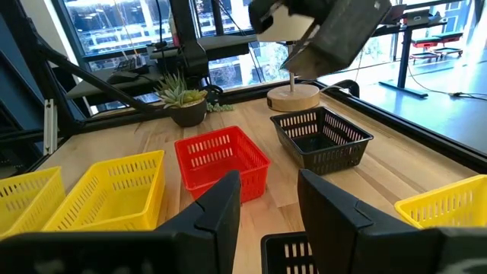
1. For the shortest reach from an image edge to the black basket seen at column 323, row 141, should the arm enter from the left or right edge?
right
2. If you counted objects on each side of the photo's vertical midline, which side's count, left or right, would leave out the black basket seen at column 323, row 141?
left
